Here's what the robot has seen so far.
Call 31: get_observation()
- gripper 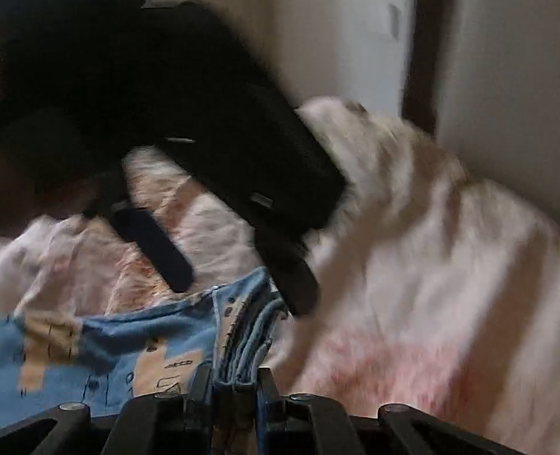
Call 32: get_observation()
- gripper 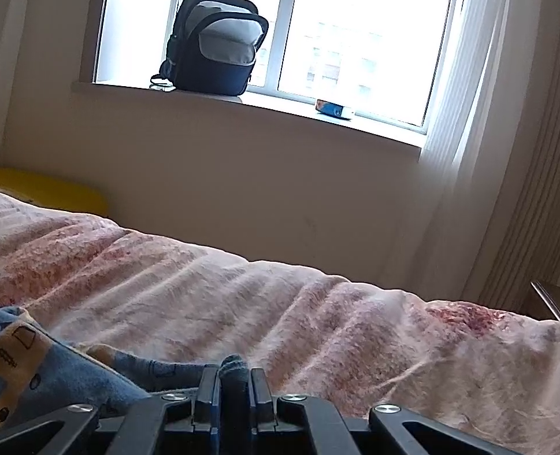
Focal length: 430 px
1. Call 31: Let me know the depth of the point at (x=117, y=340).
approx. 244 mm
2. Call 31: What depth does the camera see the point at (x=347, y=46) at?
approx. 1173 mm
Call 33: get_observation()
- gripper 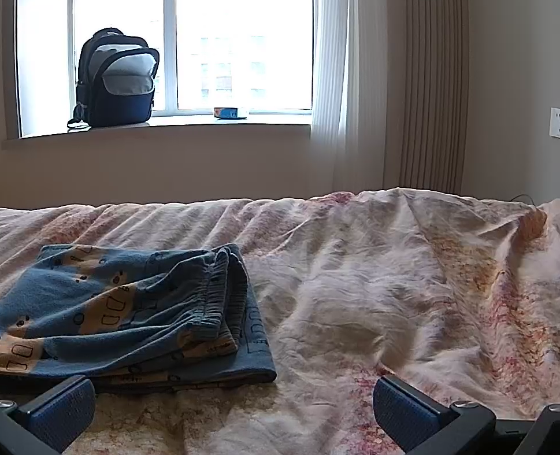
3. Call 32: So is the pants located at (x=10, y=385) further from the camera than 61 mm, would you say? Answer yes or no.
yes
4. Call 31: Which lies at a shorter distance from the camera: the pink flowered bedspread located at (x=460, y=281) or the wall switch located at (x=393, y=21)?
the pink flowered bedspread
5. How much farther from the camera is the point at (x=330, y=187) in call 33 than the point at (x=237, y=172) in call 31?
1612 mm
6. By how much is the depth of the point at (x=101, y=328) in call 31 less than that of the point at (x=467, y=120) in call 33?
1354 mm
